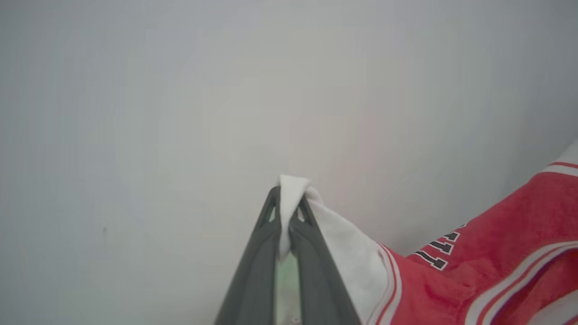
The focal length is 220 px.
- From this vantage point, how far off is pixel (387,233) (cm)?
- 38.4 centimeters
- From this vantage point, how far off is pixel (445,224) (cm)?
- 43.8 centimeters
